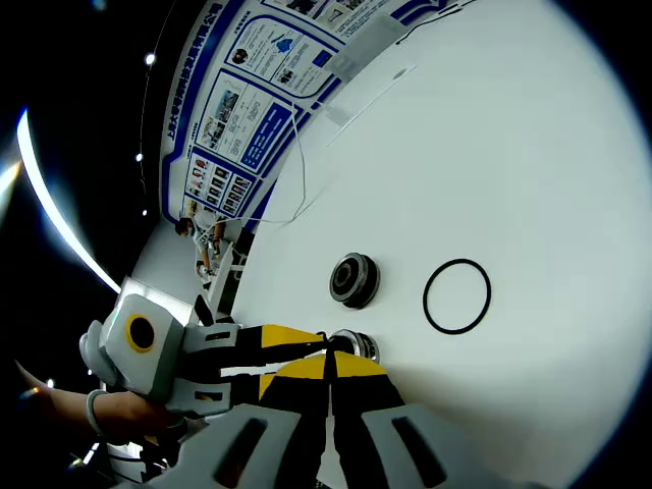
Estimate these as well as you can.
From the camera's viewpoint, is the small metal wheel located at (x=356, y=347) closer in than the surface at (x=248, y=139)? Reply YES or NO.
YES

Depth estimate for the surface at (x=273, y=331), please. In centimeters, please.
approx. 14 cm

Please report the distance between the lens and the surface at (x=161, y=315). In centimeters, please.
approx. 13 cm

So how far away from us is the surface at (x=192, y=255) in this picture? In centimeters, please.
approx. 382 cm

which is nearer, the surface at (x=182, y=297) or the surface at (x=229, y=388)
the surface at (x=229, y=388)

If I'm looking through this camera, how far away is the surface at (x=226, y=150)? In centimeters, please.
approx. 233 cm

